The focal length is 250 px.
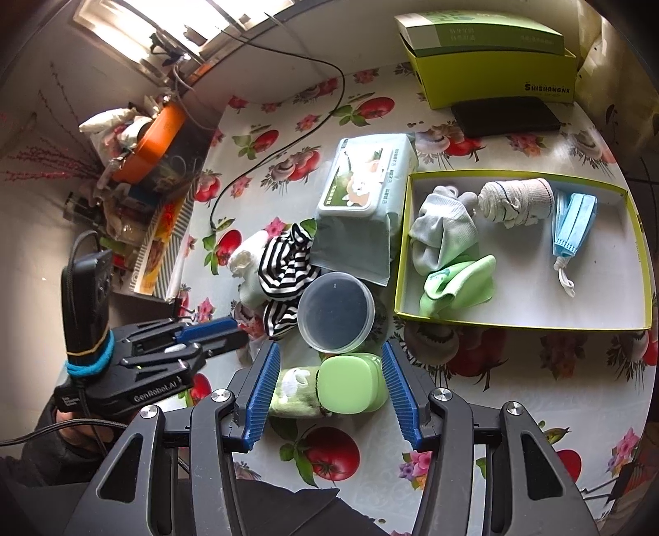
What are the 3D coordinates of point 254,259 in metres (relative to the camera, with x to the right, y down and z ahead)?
(-0.086, -0.023, 0.282)

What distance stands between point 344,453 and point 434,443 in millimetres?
208

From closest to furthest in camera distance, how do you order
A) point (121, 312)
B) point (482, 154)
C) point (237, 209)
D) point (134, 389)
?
point (134, 389), point (482, 154), point (237, 209), point (121, 312)

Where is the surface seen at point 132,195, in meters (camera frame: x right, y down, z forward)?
(-0.598, -0.257, 0.568)

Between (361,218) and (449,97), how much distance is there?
0.873 feet

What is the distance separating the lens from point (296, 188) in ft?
1.226

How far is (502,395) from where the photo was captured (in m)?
0.172

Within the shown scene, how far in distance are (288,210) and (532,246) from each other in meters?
0.325

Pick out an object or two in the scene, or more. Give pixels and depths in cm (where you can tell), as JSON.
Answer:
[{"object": "yellow-rimmed shallow box", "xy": [618, 326]}, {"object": "rolled white sock", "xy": [515, 200], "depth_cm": 17.1}, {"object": "green case", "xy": [352, 384], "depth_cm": 18.5}, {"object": "yellow-green carton", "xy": [494, 62]}, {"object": "grey sock", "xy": [443, 231], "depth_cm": 19.9}, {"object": "clear round tub", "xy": [336, 311]}]

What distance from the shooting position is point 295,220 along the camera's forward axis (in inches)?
13.94

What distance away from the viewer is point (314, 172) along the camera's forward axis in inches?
14.43

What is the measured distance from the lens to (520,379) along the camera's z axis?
16.8 cm

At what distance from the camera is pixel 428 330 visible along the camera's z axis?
0.742ft

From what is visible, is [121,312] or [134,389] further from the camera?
[121,312]

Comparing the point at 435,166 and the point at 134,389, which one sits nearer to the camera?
the point at 134,389

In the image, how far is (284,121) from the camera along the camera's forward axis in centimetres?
47.6

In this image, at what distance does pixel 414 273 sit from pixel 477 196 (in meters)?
0.101

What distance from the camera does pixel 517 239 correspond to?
20.0 cm
